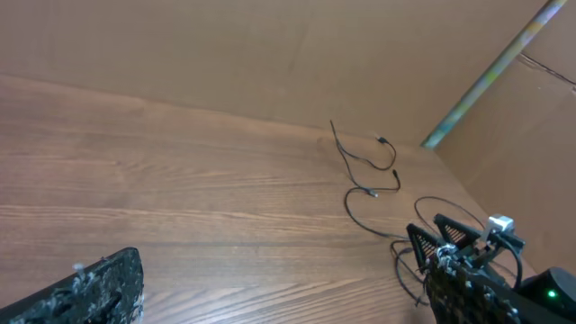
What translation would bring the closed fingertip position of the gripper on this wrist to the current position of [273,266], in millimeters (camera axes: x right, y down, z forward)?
(-30, 169, 473)

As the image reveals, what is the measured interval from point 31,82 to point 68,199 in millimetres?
377

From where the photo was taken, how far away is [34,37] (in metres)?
0.644

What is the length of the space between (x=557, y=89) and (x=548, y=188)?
297mm

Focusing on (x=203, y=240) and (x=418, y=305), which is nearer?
(x=203, y=240)

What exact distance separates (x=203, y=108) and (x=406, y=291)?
2.332ft

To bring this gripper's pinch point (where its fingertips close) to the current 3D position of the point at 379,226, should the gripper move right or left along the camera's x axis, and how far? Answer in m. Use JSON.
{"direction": "right", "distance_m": 0.238}

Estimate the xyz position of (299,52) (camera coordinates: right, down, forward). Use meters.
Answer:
(0.029, -0.307, 0.816)

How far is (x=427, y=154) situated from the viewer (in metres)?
1.189

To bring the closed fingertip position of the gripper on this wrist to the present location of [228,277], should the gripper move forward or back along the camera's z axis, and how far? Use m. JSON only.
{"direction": "forward", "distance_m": 0.426}

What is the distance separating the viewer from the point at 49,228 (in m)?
0.471

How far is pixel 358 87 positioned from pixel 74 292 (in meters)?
0.962

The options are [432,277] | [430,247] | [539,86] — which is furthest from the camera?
[539,86]

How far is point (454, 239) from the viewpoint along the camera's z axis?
0.539 meters

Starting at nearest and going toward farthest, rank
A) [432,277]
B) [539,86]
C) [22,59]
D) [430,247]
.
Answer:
[432,277]
[430,247]
[22,59]
[539,86]

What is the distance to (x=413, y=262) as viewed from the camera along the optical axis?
71.5 cm

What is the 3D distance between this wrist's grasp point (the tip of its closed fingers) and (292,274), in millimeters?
511

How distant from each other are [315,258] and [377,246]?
18.5 centimetres

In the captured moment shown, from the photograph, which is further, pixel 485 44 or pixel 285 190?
pixel 485 44

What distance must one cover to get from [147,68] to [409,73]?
79.1cm

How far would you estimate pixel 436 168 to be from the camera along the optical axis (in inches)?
44.30

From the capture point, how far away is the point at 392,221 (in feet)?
2.630

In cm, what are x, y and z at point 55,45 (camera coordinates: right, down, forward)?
(-53.6, -26.8, 66.4)

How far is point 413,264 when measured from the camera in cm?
71.3

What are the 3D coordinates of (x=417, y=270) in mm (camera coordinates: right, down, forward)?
(309, 260, 701)

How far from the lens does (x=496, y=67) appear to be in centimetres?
100.9

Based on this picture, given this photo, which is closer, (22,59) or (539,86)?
(22,59)
